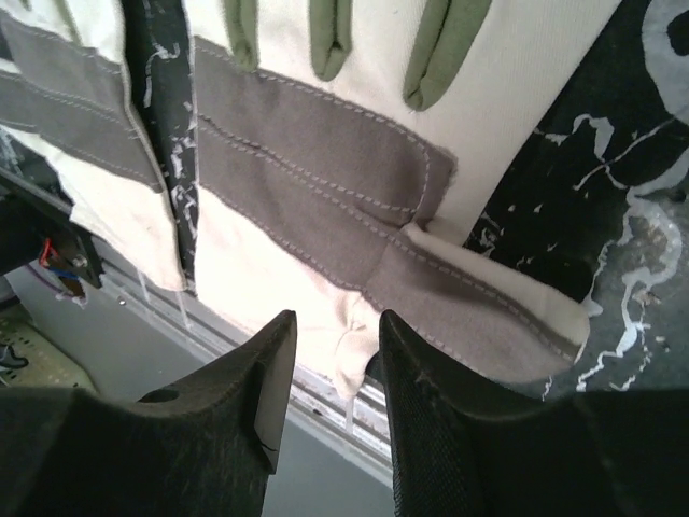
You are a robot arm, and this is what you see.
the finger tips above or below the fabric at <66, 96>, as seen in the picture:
Below.
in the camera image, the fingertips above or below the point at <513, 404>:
Above.
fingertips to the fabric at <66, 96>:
221 mm.
